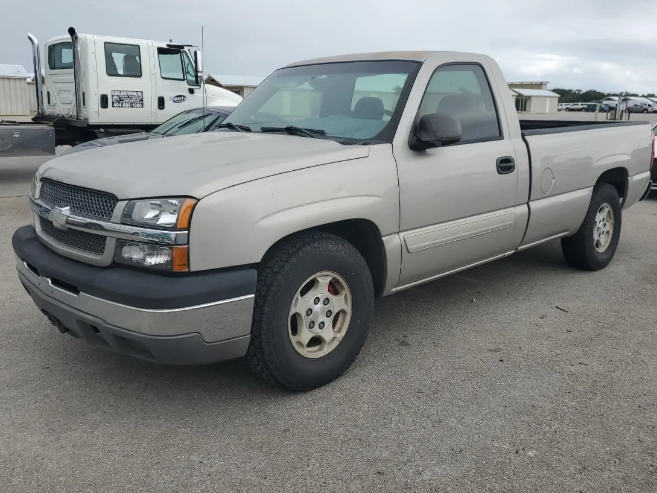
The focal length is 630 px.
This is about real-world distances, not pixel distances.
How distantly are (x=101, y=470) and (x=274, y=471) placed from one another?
0.73m

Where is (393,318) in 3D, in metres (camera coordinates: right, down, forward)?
(0.46, 0.52, 4.52)

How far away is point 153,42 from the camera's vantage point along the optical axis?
11.5 m

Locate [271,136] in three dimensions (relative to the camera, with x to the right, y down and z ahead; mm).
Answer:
(-351, -685, 3909)

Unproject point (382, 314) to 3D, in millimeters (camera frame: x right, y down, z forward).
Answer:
(393, 493, 4622)

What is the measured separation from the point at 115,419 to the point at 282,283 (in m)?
1.06

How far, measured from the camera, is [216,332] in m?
2.89

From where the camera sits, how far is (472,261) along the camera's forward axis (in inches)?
170

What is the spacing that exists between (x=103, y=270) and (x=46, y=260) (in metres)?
0.51

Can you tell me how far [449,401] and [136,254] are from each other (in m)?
1.74

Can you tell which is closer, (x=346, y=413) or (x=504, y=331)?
(x=346, y=413)

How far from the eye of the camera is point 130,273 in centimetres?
288

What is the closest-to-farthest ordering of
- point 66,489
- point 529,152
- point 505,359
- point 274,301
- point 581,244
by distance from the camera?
point 66,489, point 274,301, point 505,359, point 529,152, point 581,244

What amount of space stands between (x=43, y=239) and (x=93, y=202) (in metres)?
0.58

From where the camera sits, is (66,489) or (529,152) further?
(529,152)

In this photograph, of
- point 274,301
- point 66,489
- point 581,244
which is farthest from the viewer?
point 581,244

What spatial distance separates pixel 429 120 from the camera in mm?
3618

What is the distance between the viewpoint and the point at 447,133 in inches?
140

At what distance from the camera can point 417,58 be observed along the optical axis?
4.08 m

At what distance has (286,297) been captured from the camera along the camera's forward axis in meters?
3.08

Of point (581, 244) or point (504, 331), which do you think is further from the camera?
point (581, 244)

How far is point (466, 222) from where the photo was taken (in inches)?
161

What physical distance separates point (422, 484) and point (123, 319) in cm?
147
